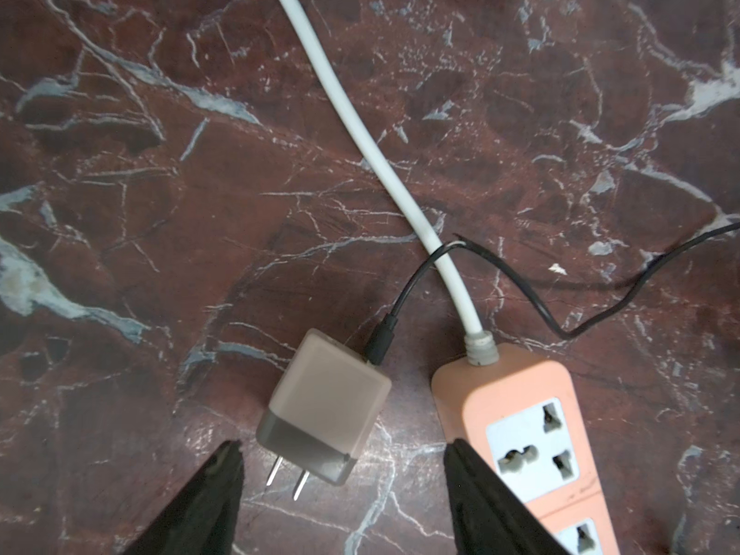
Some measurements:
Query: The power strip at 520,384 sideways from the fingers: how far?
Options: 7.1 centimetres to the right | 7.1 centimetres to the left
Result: 7.1 centimetres to the right
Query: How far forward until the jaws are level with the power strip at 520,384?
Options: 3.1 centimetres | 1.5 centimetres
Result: 3.1 centimetres
